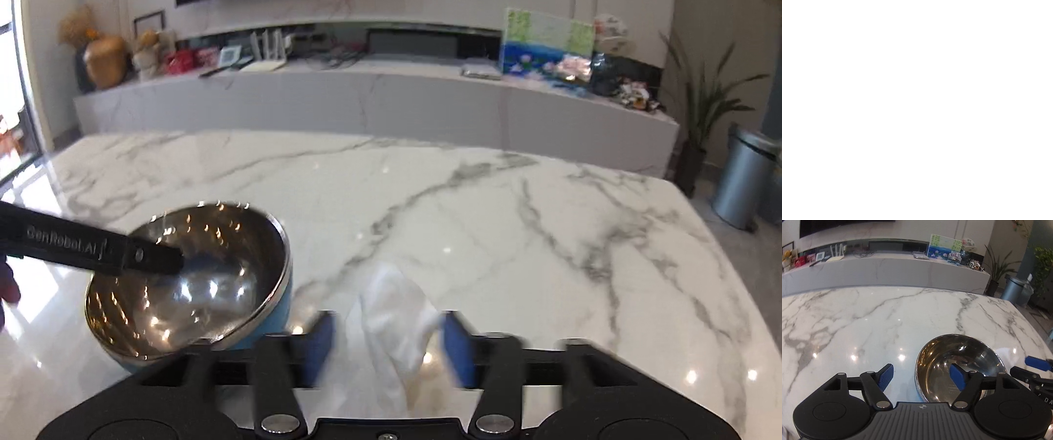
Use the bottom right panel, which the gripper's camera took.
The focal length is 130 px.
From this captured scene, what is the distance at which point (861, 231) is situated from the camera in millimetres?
1066

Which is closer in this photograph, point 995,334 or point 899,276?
point 995,334

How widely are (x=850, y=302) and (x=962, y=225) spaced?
5.224ft

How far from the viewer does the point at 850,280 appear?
3.955 ft

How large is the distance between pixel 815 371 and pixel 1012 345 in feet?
1.561

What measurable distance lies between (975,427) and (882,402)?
0.047m

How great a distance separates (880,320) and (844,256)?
1.372 metres

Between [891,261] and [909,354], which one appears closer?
[909,354]

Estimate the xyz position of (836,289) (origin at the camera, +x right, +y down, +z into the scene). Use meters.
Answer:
(-0.290, -0.145, 0.390)

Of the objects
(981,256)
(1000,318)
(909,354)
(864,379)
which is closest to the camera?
(864,379)

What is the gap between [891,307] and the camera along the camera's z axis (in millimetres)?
345

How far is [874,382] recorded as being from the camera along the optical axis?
0.084 metres

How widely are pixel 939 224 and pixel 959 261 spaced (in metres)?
0.516

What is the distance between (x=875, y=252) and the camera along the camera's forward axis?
4.292ft

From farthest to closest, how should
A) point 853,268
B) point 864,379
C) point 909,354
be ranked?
point 853,268, point 909,354, point 864,379

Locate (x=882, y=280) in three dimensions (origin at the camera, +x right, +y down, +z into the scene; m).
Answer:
(-0.371, -0.525, 1.286)

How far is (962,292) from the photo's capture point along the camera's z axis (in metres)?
0.489

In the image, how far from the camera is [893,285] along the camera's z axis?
53.05 inches

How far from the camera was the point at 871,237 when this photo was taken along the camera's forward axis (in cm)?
114.9

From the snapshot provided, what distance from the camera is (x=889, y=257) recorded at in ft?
3.797

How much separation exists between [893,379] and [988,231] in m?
1.935

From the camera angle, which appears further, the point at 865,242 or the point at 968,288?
the point at 968,288

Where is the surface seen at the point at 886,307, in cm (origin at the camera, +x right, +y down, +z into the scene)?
(-8.2, -6.0, 34.2)
